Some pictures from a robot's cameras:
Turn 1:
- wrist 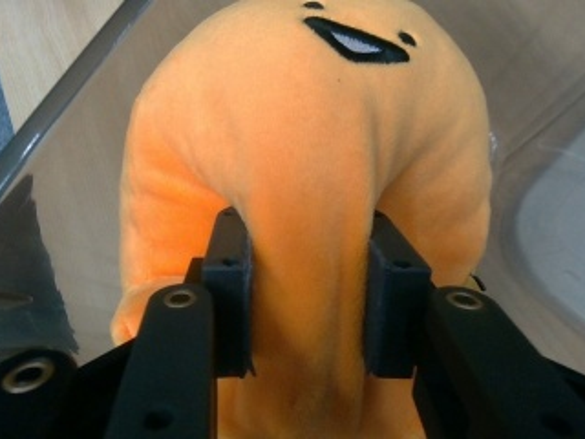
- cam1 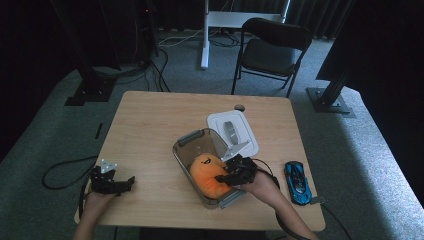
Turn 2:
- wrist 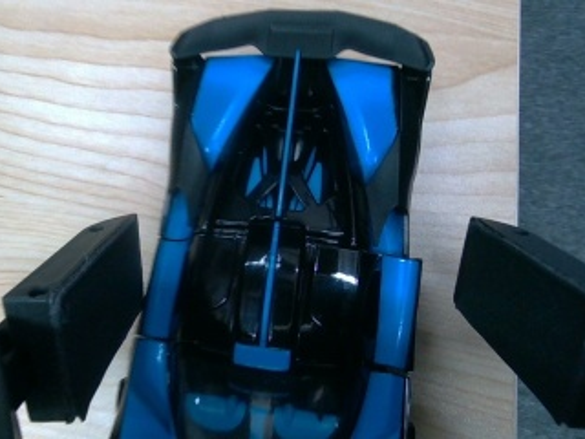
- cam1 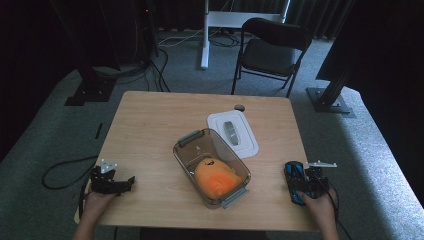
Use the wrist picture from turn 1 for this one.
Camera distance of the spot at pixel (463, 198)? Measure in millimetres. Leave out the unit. 106
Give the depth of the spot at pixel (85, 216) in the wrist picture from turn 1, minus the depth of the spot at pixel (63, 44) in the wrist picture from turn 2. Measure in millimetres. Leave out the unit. 91
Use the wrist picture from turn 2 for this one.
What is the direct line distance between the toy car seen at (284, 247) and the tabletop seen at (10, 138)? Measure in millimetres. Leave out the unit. 118
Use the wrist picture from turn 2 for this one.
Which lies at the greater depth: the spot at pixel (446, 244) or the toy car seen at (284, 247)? spot at pixel (446, 244)
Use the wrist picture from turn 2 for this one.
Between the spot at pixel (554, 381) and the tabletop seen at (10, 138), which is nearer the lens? spot at pixel (554, 381)
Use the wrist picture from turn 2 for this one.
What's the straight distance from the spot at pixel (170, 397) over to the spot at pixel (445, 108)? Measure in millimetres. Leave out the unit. 121
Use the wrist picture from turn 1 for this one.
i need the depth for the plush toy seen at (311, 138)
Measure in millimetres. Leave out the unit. 79
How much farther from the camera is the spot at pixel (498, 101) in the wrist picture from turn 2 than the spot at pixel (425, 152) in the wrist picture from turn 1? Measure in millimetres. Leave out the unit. 42
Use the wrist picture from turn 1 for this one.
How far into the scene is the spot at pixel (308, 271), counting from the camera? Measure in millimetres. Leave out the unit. 83
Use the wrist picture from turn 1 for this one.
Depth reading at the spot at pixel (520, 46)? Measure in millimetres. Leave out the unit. 268
